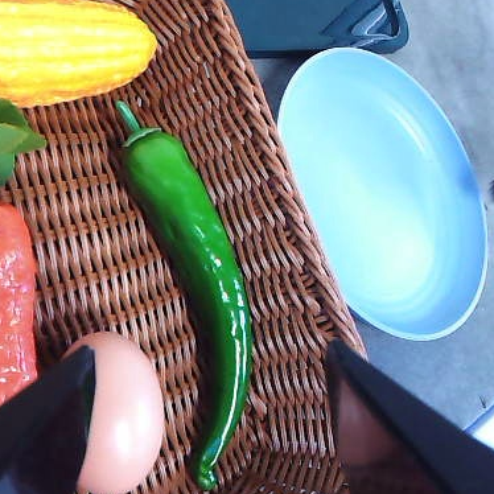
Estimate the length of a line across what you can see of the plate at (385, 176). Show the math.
Physical size ~ 20.7 cm
Opposite edges: (333, 48), (448, 333)
Size in the image = sqrt((448 - 333)**2 + (333 - 48)**2) = 307 px
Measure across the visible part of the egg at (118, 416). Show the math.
Physical size ~ 5.8 cm
Opposite edges: (112, 333), (124, 491)
Size in the image = sqrt((124 - 112)**2 + (491 - 333)**2) = 158 px
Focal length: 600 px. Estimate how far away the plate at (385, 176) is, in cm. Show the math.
Distance = focal length * physical size / size in the image = 600 * 20.7 / 307 = 40.5 cm
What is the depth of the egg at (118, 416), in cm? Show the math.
Distance = focal length * physical size / size in the image = 600 * 5.8 / 158 = 22.0 cm
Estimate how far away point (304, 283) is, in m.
0.291
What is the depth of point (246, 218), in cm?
30.1
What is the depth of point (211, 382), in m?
0.288
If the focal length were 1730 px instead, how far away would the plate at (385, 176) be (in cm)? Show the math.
Distance = focal length * physical size / size in the image = 1730 * 20.7 / 307 = 116.6 cm
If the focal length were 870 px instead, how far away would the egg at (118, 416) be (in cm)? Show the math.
Distance = focal length * physical size / size in the image = 870 * 5.8 / 158 = 31.9 cm
